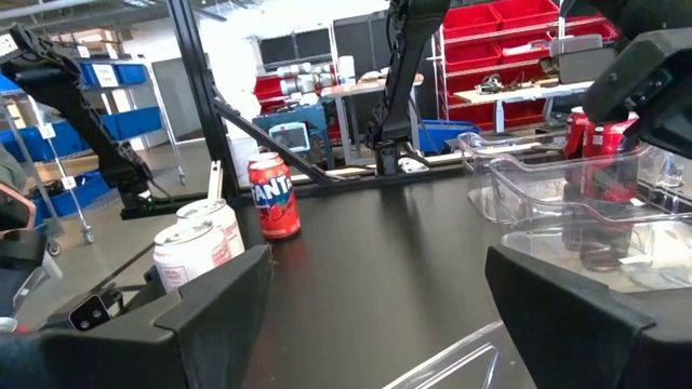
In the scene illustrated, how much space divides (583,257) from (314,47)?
11.018ft

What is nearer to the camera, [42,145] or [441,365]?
[441,365]

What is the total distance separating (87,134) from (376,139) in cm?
58.9

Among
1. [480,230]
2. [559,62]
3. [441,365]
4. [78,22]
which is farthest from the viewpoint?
[78,22]

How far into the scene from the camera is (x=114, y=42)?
12.532 feet

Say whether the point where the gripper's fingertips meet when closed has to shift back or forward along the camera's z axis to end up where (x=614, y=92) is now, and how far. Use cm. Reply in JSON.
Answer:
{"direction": "forward", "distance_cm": 8.5}

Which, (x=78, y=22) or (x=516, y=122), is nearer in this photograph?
(x=516, y=122)

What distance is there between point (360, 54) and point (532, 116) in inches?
65.29

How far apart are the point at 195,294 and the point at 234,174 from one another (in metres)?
0.75

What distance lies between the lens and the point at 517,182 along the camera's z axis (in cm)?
43.5

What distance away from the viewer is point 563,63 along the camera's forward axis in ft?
7.96

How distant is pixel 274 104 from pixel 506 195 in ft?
9.20

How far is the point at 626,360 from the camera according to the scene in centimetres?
6.0

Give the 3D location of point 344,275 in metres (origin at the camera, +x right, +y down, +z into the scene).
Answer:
(-0.005, 0.099, 0.445)

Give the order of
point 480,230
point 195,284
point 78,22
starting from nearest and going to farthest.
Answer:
point 195,284 < point 480,230 < point 78,22

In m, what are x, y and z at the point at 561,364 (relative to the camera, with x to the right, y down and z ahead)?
(0.046, 0.036, 0.075)

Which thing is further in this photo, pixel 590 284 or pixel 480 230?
pixel 480 230

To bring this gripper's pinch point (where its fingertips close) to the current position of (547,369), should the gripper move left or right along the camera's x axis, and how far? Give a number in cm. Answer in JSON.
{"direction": "right", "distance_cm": 3.5}

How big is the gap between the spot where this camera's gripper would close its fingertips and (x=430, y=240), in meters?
0.40

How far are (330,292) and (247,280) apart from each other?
342 mm

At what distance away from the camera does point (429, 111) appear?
3578 millimetres

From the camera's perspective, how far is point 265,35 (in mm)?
3344

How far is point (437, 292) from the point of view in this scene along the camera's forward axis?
383 mm

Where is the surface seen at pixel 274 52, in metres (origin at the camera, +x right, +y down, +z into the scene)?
(-0.713, -1.393, 3.361)

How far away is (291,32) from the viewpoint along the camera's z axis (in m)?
3.26

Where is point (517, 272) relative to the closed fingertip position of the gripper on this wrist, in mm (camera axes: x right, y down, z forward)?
(33, 1, -19)

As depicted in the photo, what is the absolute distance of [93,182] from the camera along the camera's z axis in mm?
3203
